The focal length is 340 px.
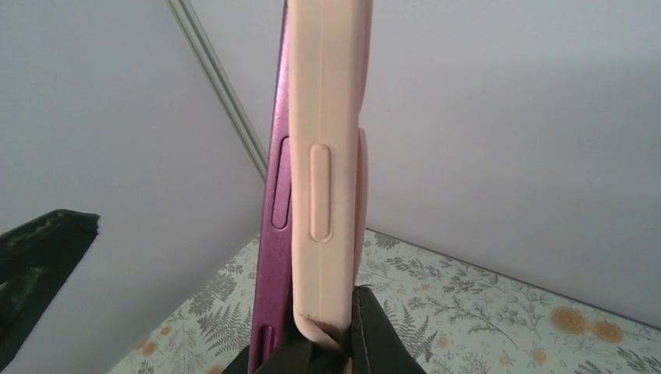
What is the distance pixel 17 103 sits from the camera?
496mm

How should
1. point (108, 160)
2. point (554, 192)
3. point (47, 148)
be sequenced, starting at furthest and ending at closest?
1. point (108, 160)
2. point (47, 148)
3. point (554, 192)

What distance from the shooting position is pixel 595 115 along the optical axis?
310mm

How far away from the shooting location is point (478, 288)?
0.513 metres

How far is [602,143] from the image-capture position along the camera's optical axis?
31.9 centimetres

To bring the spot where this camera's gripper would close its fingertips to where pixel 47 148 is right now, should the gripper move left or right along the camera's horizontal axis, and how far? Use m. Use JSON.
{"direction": "left", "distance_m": 0.458}

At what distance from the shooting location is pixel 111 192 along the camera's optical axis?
609 millimetres

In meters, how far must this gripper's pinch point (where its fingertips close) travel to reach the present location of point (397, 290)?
0.492

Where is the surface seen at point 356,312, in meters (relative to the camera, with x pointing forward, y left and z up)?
(0.076, -0.006, -0.028)

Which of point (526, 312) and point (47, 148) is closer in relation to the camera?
point (526, 312)

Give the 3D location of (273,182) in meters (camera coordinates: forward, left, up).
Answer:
(0.062, 0.011, 0.001)

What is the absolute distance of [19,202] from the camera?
0.521 meters

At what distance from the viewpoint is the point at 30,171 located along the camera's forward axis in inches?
20.58

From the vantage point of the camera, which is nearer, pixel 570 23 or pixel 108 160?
pixel 570 23

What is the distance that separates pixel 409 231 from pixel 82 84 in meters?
0.612

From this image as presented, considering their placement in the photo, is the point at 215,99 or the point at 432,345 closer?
the point at 432,345

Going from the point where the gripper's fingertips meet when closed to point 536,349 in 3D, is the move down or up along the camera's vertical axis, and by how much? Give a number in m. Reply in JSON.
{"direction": "down", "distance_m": 0.169}

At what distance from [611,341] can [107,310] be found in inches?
32.07

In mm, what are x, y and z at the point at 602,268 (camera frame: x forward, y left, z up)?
(405, -331, -96)

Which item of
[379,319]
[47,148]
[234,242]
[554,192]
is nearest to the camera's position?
[379,319]

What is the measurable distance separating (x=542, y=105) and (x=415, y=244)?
349 millimetres

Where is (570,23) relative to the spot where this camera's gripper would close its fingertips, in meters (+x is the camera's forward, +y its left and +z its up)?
(0.184, -0.200, 0.174)

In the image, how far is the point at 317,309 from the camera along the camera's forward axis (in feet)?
0.216

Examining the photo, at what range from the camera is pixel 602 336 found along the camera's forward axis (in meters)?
0.411

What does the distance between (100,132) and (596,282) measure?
78.8cm

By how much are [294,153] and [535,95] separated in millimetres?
359

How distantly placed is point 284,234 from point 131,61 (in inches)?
26.44
